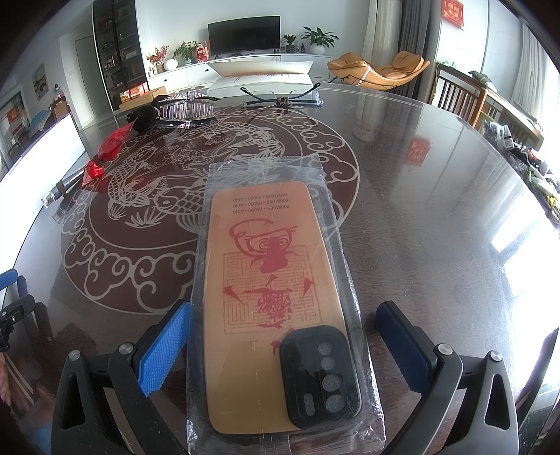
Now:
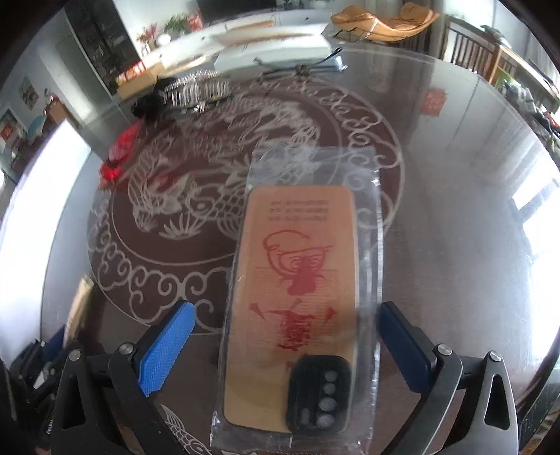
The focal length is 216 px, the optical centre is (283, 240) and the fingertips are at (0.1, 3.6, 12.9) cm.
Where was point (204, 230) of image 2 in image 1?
[163, 221]
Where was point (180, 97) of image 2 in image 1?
[170, 111]
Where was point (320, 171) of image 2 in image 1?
[278, 179]
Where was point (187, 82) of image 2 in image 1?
[179, 99]
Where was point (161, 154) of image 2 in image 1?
[144, 160]
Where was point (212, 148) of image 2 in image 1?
[187, 158]
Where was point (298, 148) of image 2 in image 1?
[261, 162]
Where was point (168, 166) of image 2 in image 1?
[147, 169]
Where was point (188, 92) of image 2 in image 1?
[178, 108]
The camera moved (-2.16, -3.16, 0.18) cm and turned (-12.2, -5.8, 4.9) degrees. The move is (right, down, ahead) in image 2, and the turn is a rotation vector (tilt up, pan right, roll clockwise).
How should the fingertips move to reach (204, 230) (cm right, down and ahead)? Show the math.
In image 1: (163, 221)
Lens distortion: large, but it mostly cancels out here
Without the rotation = (163, 221) rotated by (12.2, 5.8, -4.9) degrees = (183, 185)
Parallax in y = 185 - 230 = -45 px
Pixels from centre = 185 - 240 = -55 px
Depth = (focal length × move down - pixels from centre × move ahead) / parallax = (216 × (-3.16) - (-55) × 0.18) / (-45) = (-682.56 - (-9.9)) / (-45) = -672.66 / (-45) = 14.9 cm
Right of the camera ≈ -5.8 cm
Down from the camera ≈ -0.7 cm
Offset = (right, down, depth) - fingertips = (-5.8, -0.7, 14.9) - (0.1, 3.6, 12.9) = (-5.9, -4.3, 2.0) cm
Is that point where the fingertips would close? no
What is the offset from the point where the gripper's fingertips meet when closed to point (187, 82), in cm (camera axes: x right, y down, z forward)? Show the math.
In image 1: (179, 99)
Lens distortion: too large to triangulate
Depth by eye ≈ 17.6 cm
Right of the camera ≈ -10.7 cm
Down from the camera ≈ -17.7 cm
Offset = (right, down, depth) - fingertips = (-10.7, -17.7, 17.6) - (0.1, 3.6, 12.9) = (-10.8, -21.3, 4.7) cm
Is that point where the fingertips would close? no
